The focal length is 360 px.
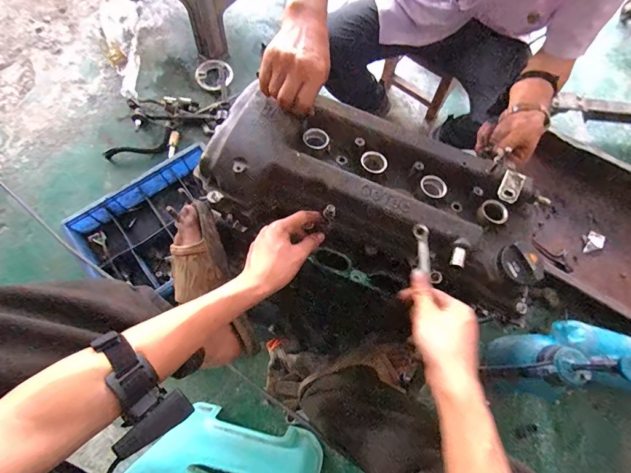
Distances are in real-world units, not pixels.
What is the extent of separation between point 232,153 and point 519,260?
391 mm

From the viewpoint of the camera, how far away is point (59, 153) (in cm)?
107.7

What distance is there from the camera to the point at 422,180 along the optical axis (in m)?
0.501

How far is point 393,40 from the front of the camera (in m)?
0.873

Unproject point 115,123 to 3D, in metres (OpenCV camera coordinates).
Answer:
(-0.625, -0.353, 1.139)

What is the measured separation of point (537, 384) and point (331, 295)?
62.5 centimetres

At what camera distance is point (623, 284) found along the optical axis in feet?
3.618

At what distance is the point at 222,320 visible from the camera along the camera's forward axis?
39.6 cm

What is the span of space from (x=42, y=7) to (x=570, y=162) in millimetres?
1797

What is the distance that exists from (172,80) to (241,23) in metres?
0.325

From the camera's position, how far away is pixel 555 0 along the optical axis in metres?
0.677

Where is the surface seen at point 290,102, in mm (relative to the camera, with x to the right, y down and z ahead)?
(-32, -173, 470)

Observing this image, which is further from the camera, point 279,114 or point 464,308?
point 279,114

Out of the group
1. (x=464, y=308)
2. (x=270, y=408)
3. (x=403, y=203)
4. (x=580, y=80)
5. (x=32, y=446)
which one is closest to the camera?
(x=32, y=446)

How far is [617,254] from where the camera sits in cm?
110.2

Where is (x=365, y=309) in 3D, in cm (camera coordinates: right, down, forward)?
(10.4, 15.1, 75.2)

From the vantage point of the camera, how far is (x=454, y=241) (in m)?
0.461

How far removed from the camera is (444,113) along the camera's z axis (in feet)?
3.935

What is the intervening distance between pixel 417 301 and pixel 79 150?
3.672 ft

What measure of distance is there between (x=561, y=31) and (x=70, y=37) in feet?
4.556

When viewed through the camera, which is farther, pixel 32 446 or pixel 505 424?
pixel 505 424

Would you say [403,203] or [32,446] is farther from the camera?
[403,203]

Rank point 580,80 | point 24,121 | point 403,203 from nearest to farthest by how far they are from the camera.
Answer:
1. point 403,203
2. point 24,121
3. point 580,80
